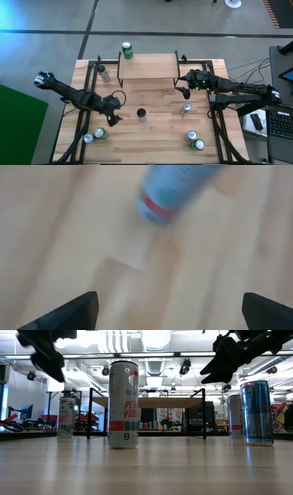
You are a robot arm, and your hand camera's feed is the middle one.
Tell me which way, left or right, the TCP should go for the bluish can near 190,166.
Right
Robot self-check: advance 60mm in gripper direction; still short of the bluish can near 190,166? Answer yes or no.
Yes
